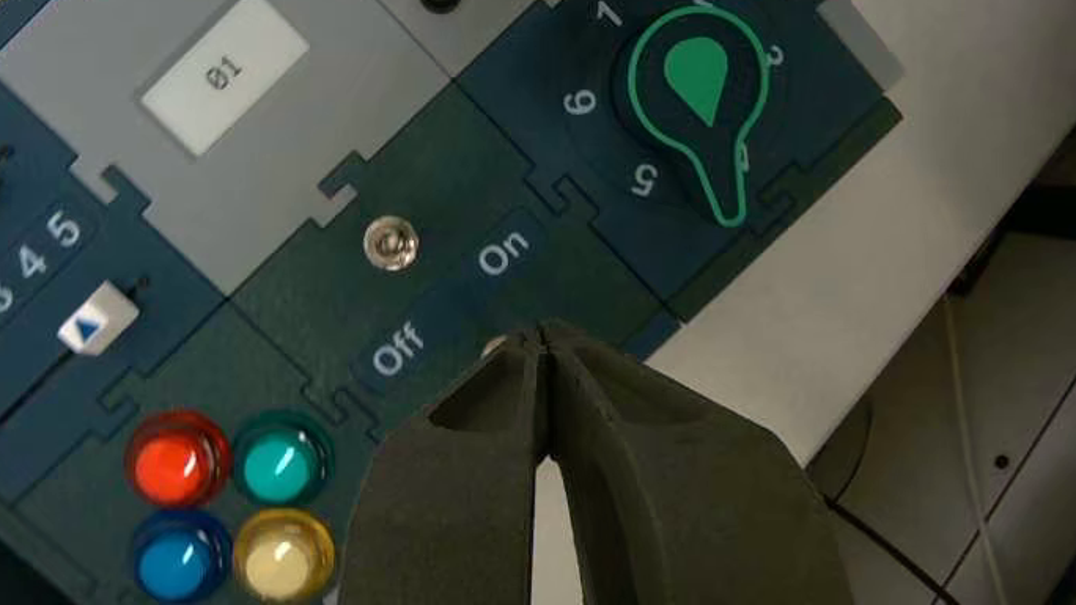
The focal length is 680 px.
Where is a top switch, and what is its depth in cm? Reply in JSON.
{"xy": [390, 245], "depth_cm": 21.7}
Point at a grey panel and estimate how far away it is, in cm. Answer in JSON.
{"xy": [115, 40], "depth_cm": 20.5}
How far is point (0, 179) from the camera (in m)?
0.207
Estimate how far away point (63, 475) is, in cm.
22.0
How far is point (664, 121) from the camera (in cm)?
19.7
